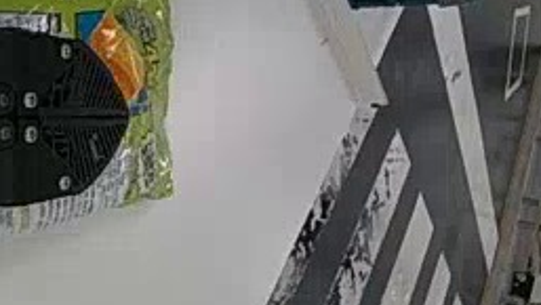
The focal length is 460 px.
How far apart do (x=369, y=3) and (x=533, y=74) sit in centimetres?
757.3

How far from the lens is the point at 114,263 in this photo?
37.2 centimetres

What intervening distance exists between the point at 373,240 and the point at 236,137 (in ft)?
7.985

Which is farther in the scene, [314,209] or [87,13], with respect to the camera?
[314,209]

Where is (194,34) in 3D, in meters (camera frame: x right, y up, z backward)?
(-0.068, 0.106, -0.403)

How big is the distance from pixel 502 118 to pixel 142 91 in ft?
19.394

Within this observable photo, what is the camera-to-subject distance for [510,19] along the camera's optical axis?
5.179 meters

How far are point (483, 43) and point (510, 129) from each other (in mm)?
2163

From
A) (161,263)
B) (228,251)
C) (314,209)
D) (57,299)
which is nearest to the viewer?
(57,299)

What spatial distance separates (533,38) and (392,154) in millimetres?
5193

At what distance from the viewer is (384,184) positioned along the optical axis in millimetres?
2762

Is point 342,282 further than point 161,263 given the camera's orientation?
Yes

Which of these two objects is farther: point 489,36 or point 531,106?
point 531,106

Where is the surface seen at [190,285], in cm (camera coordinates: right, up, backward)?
(-7.7, -12.6, -44.6)

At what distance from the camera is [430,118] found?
10.854 feet

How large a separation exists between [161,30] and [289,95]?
23.2 centimetres

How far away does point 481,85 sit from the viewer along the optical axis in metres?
4.386

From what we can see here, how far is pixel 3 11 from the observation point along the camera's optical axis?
0.782 feet

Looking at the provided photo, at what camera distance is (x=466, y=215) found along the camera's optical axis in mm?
4544

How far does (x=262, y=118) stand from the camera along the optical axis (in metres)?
0.498

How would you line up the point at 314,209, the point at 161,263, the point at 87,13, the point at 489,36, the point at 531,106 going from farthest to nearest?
the point at 531,106 → the point at 489,36 → the point at 314,209 → the point at 161,263 → the point at 87,13

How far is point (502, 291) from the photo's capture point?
19.816 feet

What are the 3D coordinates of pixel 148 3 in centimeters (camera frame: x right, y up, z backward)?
(-8.7, 10.6, -31.5)
